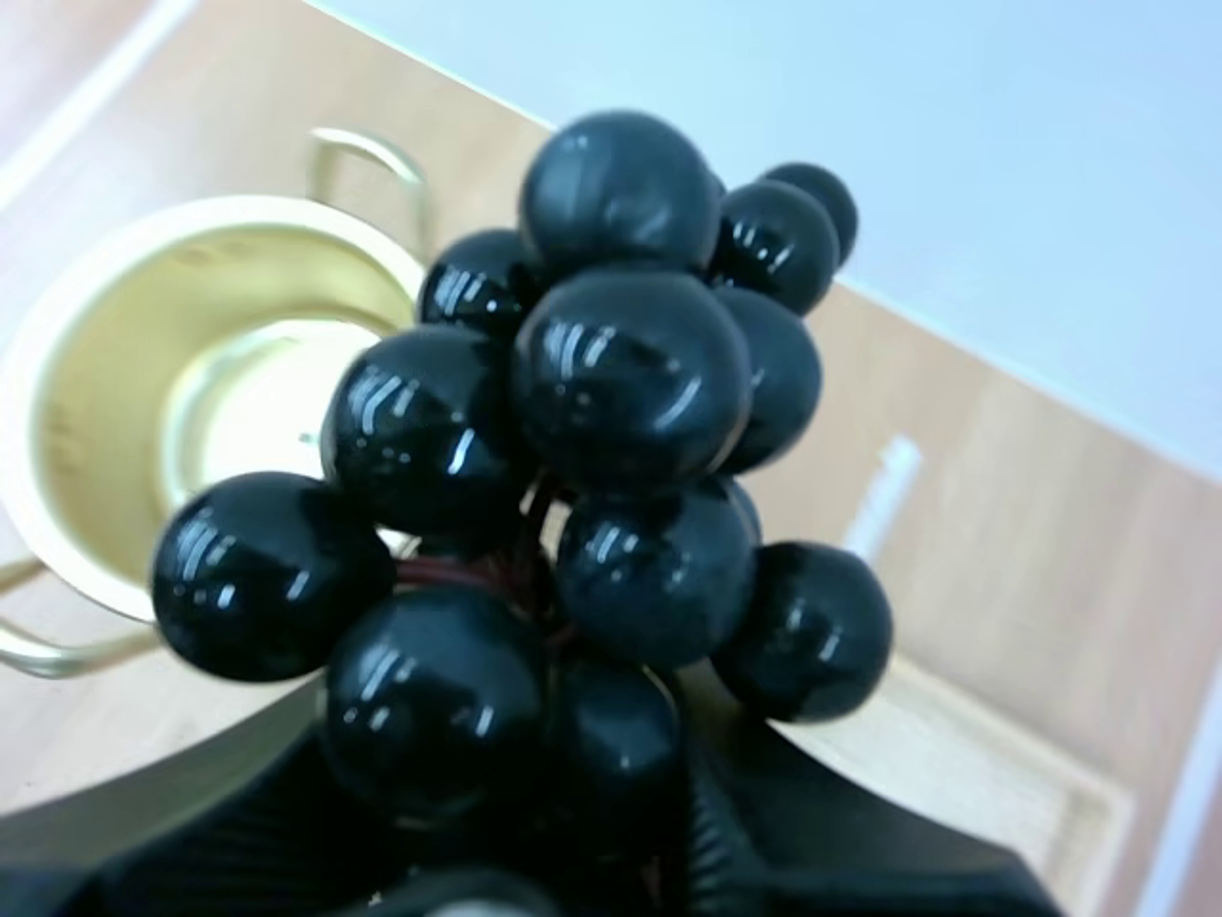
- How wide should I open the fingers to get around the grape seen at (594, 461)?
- I'd say 2.5 centimeters.
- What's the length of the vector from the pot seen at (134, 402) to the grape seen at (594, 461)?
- roughly 28.9 centimeters
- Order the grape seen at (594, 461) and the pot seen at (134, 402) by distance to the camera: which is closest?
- The grape is nearer.
